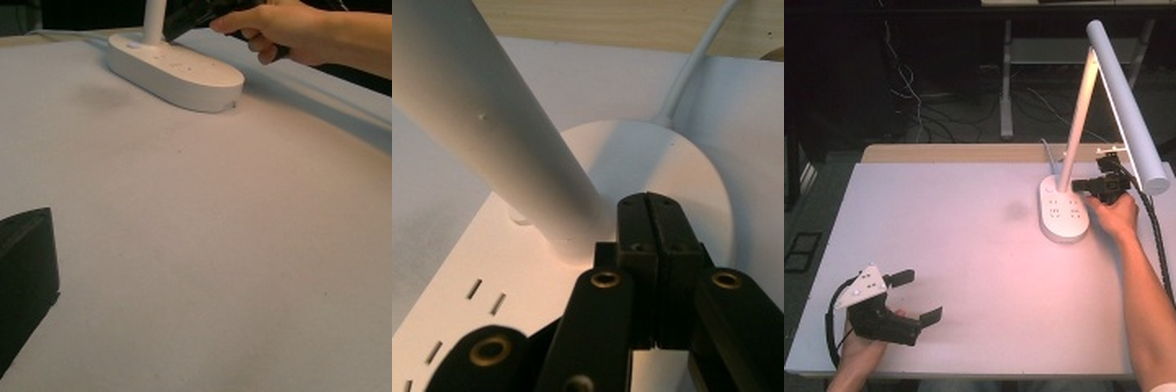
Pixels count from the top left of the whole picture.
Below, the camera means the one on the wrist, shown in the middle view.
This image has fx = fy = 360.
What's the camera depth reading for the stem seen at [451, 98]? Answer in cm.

6.2

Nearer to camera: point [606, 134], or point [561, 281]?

point [561, 281]

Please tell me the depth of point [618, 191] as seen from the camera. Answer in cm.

12.9

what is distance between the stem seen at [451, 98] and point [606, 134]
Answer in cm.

8.8

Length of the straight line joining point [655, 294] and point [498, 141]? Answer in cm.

4.4

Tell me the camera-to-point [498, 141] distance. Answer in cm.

7.2

